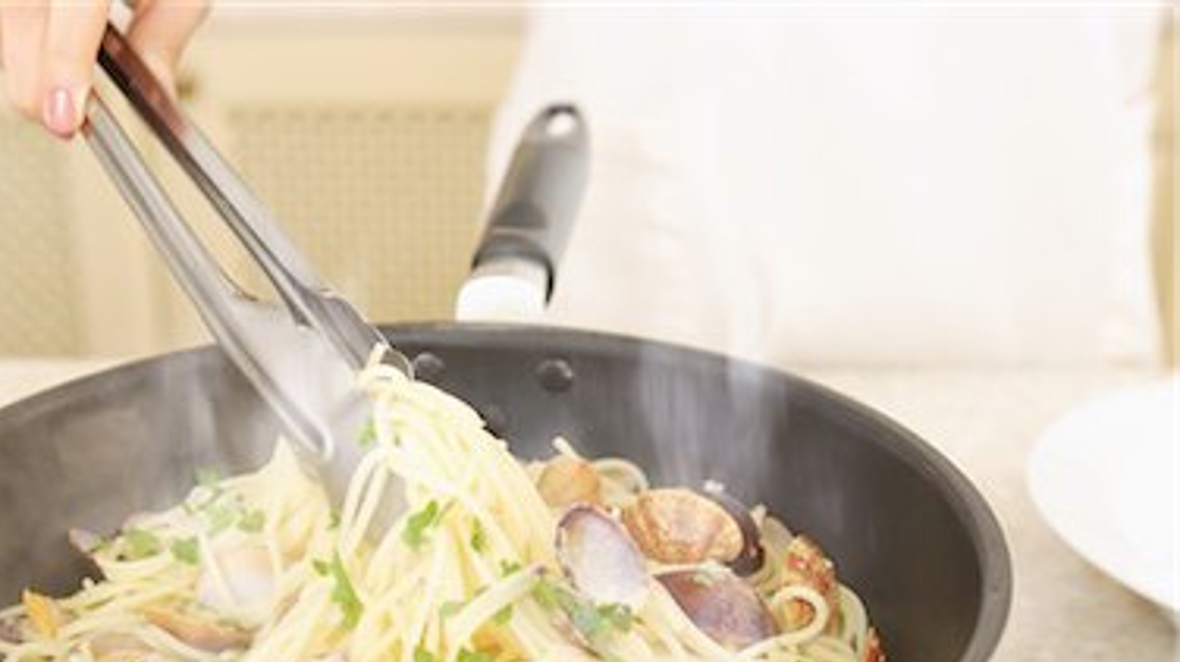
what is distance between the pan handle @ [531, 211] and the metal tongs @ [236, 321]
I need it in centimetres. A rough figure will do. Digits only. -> 12
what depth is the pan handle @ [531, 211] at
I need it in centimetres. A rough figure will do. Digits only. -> 74
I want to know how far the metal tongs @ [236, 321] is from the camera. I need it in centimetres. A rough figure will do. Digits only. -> 64
